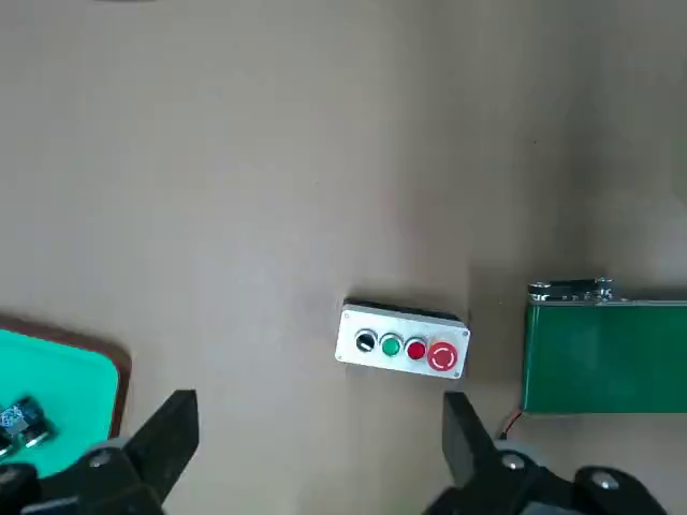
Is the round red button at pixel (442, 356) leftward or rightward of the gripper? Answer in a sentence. Horizontally, the round red button at pixel (442, 356) is offset from the gripper to the right.
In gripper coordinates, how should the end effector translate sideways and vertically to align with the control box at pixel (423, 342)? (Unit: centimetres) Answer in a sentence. Aligning the claw with the control box at pixel (423, 342) in the gripper's own frame takes 10.3 cm right and 10.0 cm down.
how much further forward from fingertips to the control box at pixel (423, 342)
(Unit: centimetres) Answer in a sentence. Counting only the direction the gripper points, the control box at pixel (423, 342) is ahead of the jaw tips by 37.5 cm.
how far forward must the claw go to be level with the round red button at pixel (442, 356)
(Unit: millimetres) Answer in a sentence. The gripper's remaining advance to be level with the round red button at pixel (442, 356) is 362 mm.
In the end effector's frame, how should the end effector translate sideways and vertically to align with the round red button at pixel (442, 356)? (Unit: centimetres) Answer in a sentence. The in-plane displacement from the gripper axis to the round red button at pixel (442, 356) amounts to 12.6 cm right and 11.4 cm down.
